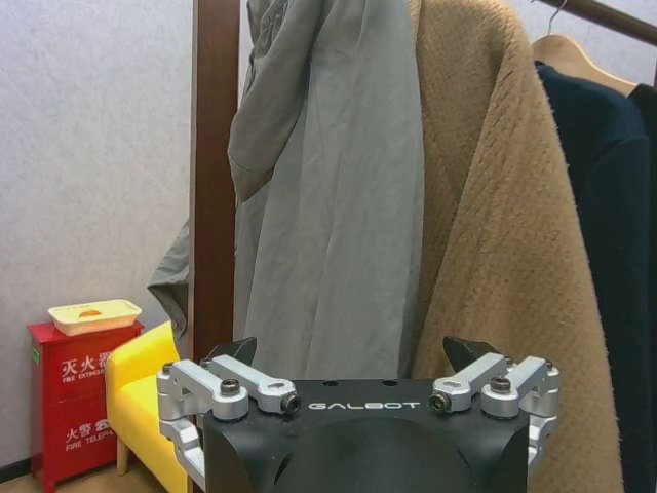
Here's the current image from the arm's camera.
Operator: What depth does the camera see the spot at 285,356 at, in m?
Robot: 0.276 m.
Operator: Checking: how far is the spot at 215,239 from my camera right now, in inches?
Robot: 14.5 in.
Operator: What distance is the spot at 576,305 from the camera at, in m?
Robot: 0.214 m.
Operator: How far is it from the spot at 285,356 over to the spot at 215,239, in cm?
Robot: 14.5 cm.
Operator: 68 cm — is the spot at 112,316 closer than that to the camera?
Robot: No.
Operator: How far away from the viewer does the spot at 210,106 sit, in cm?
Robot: 35.7 cm.
